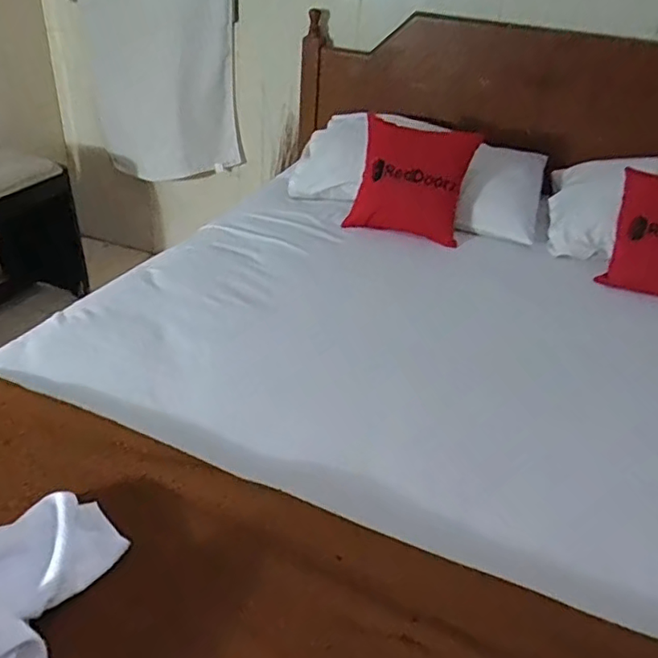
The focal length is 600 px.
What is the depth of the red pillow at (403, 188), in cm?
142.0
